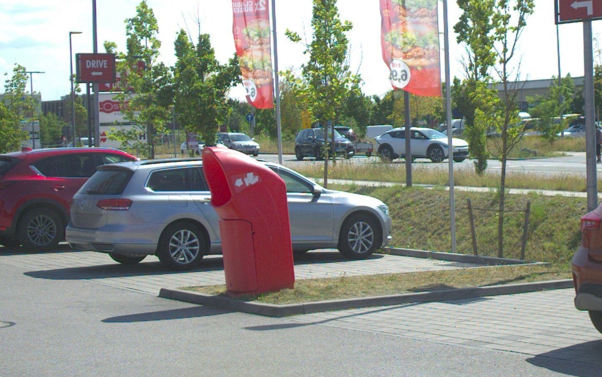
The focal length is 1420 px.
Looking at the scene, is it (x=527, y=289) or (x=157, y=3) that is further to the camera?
(x=157, y=3)

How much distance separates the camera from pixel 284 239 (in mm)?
14169

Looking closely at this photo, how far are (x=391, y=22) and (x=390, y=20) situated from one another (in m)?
0.05

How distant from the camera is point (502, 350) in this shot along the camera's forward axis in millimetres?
10935

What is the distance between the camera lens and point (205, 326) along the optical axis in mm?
12684

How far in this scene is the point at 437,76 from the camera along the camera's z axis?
1139 inches

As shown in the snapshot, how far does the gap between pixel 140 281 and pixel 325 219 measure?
315cm

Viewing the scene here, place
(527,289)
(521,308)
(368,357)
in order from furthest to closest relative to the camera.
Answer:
(527,289) → (521,308) → (368,357)

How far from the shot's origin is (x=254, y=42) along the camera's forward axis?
36086mm

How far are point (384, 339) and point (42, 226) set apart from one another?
38.8 ft

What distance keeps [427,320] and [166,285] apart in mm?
4848

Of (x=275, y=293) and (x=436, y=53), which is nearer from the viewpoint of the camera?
(x=275, y=293)

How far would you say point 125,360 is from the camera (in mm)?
10770

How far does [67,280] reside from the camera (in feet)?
58.0

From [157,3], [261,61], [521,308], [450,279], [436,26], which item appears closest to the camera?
[521,308]

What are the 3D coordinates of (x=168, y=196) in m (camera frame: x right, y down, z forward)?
(-1.71, 0.11, 18.35)

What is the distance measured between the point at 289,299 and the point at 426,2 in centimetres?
1586

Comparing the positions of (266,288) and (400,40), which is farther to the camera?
(400,40)

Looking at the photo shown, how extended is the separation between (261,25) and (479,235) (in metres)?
8.75

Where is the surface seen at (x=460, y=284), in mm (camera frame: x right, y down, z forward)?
(1735, 1028, 15358)

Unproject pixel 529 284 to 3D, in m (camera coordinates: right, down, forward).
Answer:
(2.48, 1.03, 15.33)

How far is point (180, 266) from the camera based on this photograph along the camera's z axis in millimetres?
18493

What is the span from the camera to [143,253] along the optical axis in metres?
18.4
